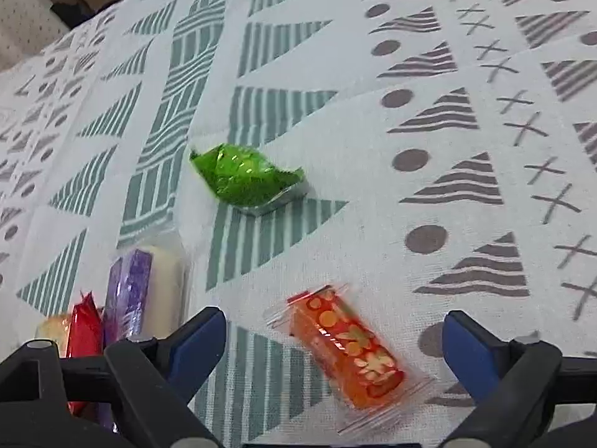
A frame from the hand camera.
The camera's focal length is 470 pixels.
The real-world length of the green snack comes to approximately 6 cm.
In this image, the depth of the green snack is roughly 22 cm.
